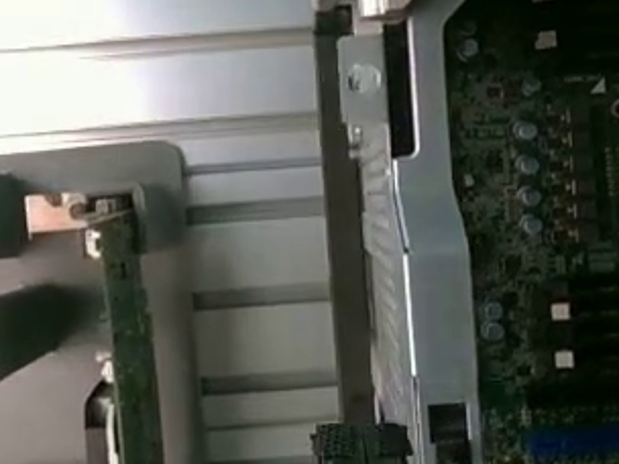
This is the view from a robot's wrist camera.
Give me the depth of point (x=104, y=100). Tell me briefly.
The z-distance from the camera to point (x=104, y=100) is 36.9 cm.

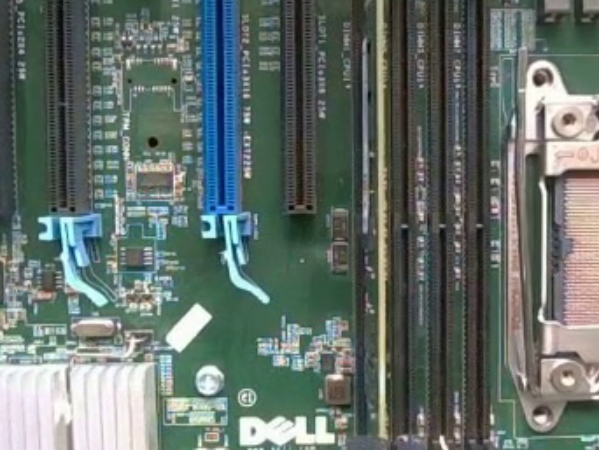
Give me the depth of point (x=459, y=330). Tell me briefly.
The z-distance from the camera to point (x=459, y=330) is 18.7 cm.

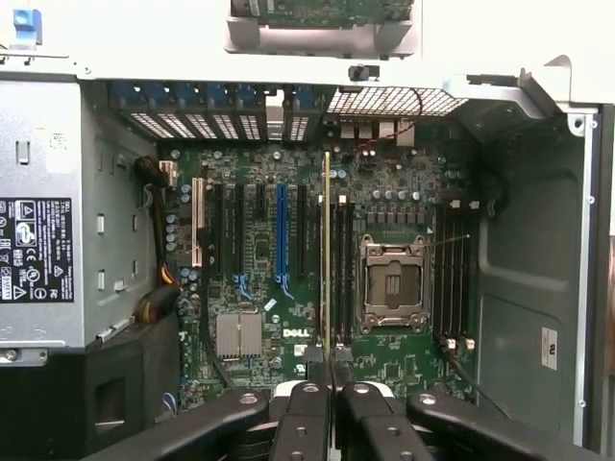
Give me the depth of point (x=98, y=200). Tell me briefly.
The z-distance from the camera to point (x=98, y=200) is 25.1 cm.

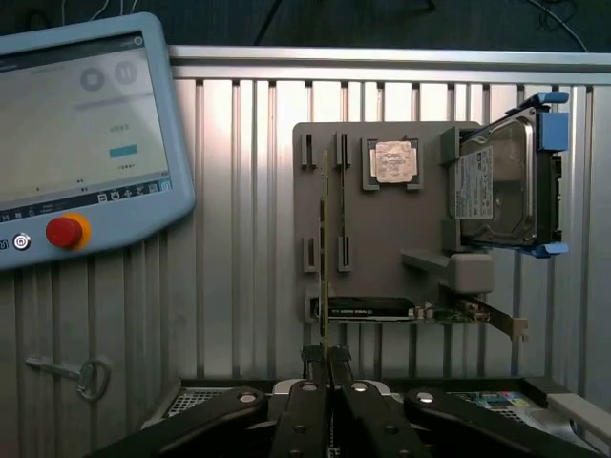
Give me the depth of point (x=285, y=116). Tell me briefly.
The z-distance from the camera to point (x=285, y=116) is 41.3 cm.

